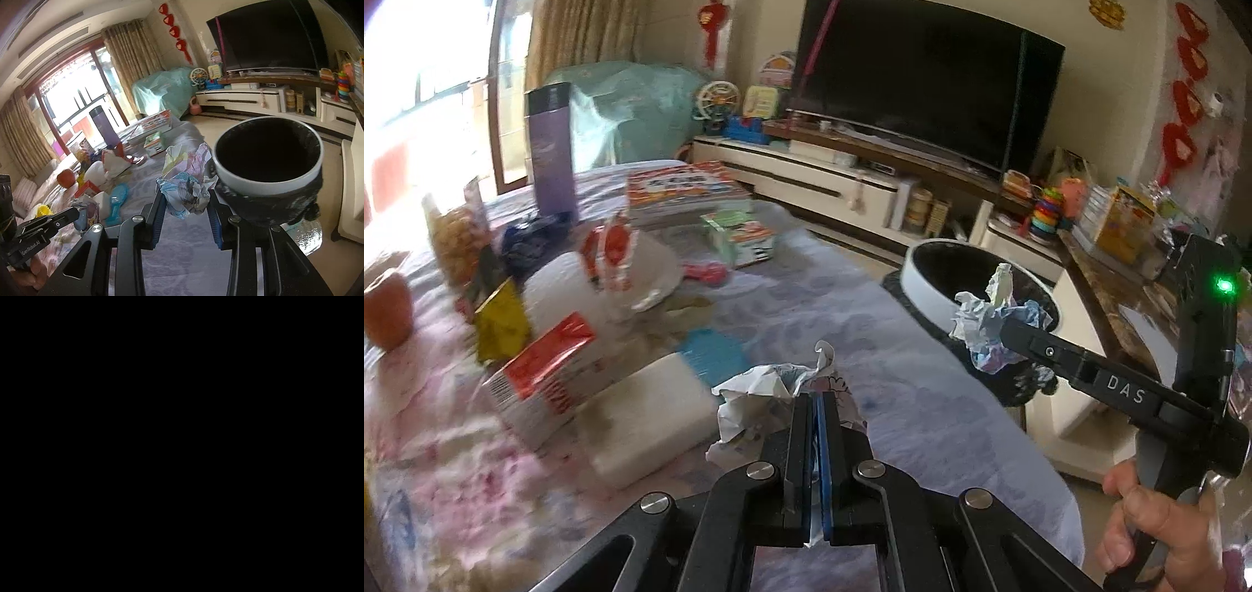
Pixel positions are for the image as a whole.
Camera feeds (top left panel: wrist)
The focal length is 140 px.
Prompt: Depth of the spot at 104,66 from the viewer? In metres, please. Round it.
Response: I'd say 2.17 metres.

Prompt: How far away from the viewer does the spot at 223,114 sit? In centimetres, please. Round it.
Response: About 163 centimetres from the camera.

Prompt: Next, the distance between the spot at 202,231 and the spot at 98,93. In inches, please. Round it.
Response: Roughly 155 inches.

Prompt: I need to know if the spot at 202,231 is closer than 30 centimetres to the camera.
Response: Yes.

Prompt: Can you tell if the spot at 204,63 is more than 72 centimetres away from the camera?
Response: Yes.

